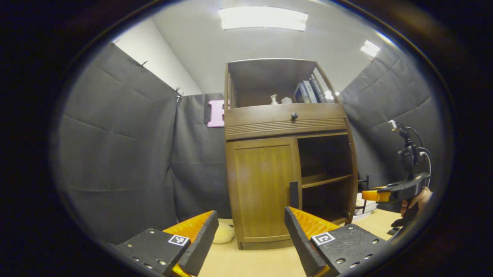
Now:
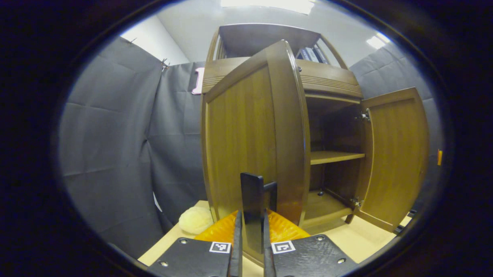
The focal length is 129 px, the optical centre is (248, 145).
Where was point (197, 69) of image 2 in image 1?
[210, 102]
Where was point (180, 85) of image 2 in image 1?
[196, 117]
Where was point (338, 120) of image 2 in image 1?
[331, 147]
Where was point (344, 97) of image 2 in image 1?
[332, 132]
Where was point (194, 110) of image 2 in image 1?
[210, 143]
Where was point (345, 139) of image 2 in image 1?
[337, 163]
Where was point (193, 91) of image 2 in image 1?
[209, 124]
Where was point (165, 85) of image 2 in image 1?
[182, 116]
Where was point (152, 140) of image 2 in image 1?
[175, 167]
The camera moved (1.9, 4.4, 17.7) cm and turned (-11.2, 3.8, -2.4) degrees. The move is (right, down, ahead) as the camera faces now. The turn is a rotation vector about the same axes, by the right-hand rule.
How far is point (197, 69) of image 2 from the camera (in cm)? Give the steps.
In image 1: (210, 102)
Lens distortion: too large to triangulate
Depth by eye ≈ 100.6 cm
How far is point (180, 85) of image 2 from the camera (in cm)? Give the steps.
In image 1: (196, 117)
Lens distortion: too large to triangulate
Depth by eye ≈ 95.1 cm
